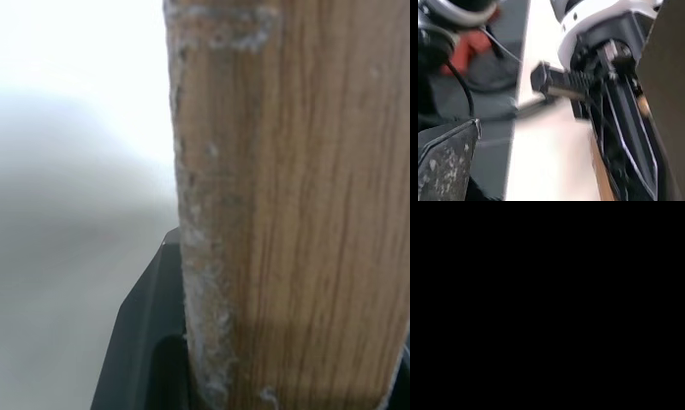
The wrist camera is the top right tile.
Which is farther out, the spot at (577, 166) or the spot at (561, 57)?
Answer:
the spot at (577, 166)
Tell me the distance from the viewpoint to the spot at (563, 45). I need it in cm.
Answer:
21.6 cm
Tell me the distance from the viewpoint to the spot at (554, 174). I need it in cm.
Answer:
27.6 cm
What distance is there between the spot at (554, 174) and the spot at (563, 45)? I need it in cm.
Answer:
10.2 cm
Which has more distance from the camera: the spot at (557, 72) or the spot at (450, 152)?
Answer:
the spot at (557, 72)
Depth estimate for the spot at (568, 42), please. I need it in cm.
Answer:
21.3 cm
